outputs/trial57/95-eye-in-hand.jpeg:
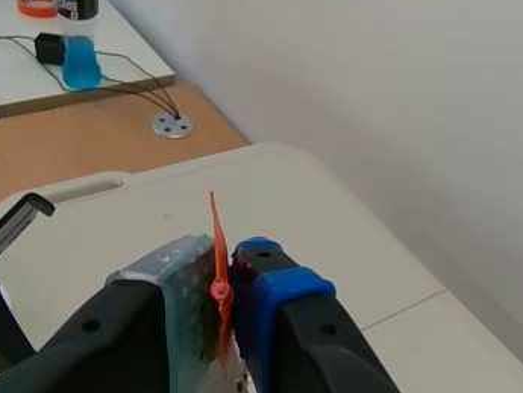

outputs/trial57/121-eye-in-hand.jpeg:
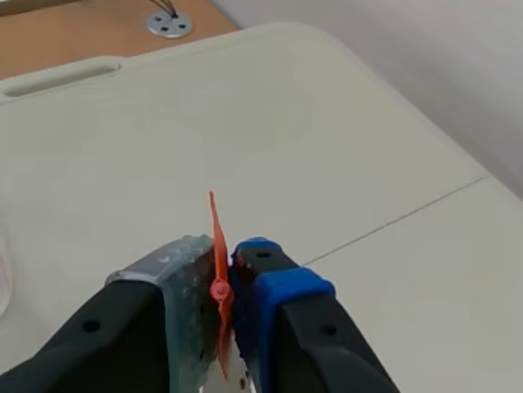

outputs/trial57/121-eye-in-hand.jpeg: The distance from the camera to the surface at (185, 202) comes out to 18 inches.
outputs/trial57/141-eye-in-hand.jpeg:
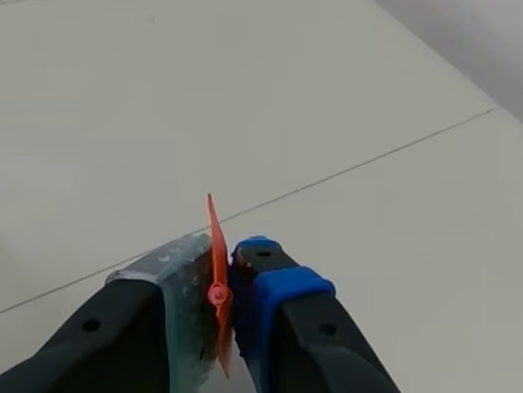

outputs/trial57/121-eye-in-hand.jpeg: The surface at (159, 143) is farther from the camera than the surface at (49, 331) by 5 inches.
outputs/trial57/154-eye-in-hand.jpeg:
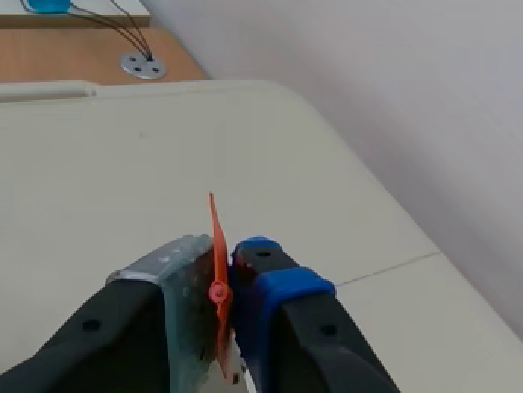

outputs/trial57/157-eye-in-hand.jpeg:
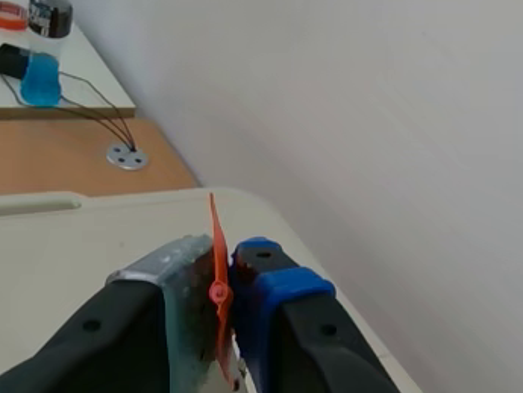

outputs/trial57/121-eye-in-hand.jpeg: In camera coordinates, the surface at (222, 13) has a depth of 41 inches.
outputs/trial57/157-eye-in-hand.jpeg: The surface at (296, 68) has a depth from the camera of 34 inches.
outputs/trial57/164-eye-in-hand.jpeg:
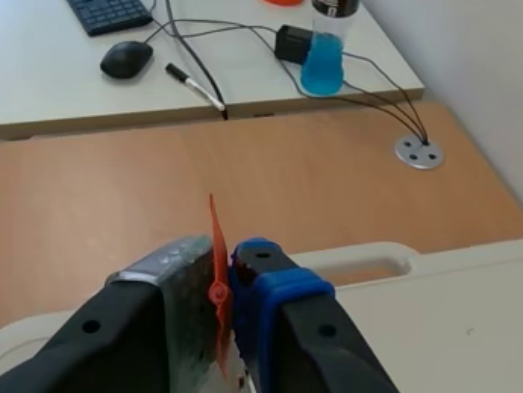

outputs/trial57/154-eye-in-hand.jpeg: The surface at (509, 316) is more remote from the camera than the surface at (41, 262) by 9 inches.
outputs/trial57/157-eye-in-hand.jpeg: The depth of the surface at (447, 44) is 26 inches.
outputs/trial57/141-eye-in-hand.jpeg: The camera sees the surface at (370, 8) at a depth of 21 inches.
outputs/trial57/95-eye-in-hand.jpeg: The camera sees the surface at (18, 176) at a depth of 36 inches.
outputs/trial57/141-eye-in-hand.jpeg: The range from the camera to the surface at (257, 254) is 5 inches.
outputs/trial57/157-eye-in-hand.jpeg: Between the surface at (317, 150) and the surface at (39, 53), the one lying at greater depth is the surface at (39, 53).
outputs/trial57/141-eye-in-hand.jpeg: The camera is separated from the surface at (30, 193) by 14 inches.
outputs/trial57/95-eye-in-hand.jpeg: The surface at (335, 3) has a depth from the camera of 32 inches.
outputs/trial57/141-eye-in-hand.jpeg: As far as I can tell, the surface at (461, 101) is 19 inches from the camera.
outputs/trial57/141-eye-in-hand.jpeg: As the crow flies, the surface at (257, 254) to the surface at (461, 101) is 16 inches.
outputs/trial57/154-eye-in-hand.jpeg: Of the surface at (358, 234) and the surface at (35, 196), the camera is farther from the surface at (358, 234).
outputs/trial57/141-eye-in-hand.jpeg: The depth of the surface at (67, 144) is 15 inches.
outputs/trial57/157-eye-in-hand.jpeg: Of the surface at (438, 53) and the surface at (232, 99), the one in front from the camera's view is the surface at (438, 53).
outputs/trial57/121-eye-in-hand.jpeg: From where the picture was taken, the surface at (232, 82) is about 22 inches away.
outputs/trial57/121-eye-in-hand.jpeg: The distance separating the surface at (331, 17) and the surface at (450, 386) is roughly 23 inches.
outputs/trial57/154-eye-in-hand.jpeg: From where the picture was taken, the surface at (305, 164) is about 22 inches away.
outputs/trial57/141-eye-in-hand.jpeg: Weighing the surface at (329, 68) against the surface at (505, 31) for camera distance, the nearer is the surface at (329, 68).
